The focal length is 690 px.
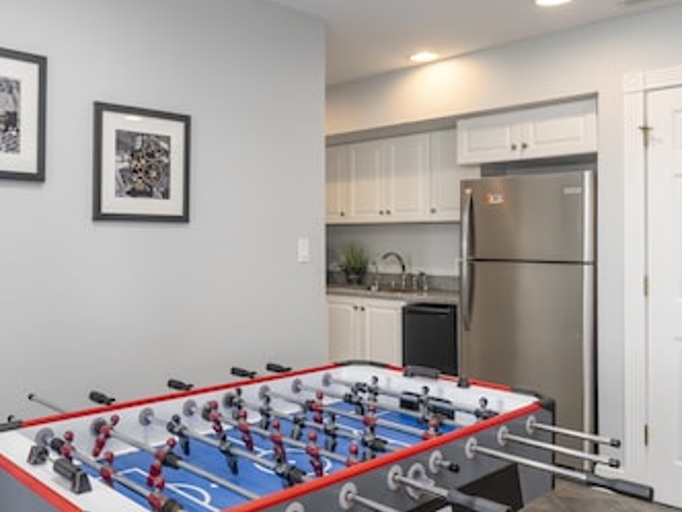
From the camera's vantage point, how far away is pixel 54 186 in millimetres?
2422

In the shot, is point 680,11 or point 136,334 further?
point 680,11

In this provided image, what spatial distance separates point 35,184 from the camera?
236 cm

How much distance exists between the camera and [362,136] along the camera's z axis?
5.12 meters

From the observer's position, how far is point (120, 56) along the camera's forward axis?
267 cm

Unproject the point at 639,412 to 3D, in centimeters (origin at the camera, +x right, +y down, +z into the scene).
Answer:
(150, 81, 373)

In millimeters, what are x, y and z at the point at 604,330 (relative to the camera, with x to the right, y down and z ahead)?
(1362, 407, 3869)

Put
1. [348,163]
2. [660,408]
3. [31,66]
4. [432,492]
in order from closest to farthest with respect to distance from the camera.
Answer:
[432,492] → [31,66] → [660,408] → [348,163]

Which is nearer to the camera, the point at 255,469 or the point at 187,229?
the point at 255,469

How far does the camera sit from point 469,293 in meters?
4.28

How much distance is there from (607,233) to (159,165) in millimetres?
2390

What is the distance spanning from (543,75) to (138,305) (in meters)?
2.63

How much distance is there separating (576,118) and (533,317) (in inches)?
43.2

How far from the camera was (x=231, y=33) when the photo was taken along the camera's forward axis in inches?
124

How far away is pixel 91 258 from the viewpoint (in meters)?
2.53

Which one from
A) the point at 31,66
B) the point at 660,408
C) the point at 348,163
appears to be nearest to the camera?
the point at 31,66

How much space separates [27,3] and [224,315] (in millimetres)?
1456

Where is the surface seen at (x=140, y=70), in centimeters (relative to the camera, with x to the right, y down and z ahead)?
(-81, -74, 274)

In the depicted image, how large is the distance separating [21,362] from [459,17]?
2706mm

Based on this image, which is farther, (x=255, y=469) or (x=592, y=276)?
(x=592, y=276)

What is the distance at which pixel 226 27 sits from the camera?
313cm

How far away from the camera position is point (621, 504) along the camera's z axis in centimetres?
362

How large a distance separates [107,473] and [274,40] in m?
2.49
